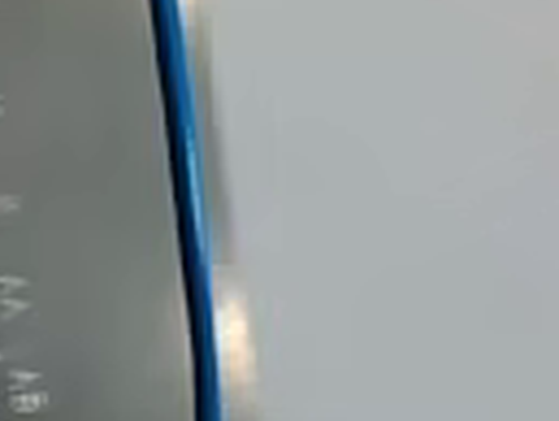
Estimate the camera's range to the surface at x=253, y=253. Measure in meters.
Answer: 0.294 m
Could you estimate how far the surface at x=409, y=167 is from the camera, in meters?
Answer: 0.307 m
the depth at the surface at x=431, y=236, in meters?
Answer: 0.308 m
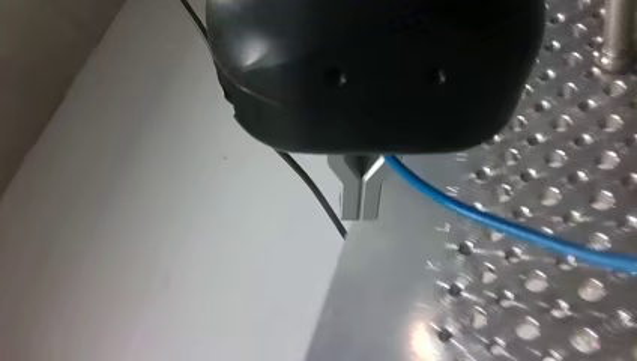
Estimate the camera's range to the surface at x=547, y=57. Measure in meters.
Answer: 0.241 m
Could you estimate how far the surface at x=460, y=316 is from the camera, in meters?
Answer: 0.196 m
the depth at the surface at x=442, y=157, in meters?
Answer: 0.240 m
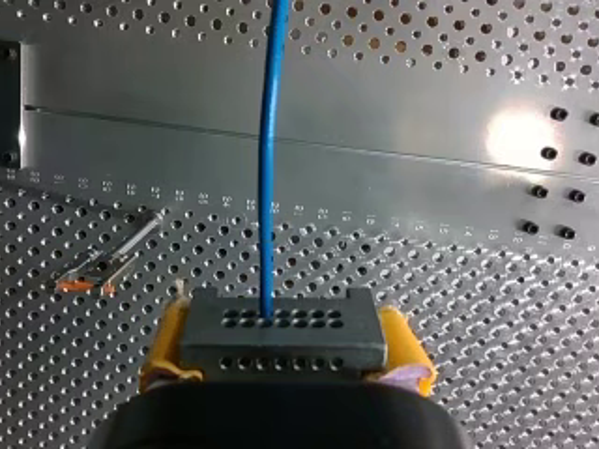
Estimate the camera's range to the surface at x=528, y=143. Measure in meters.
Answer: 0.450 m
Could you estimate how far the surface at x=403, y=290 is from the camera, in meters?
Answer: 0.480 m
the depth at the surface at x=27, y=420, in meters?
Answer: 0.513 m
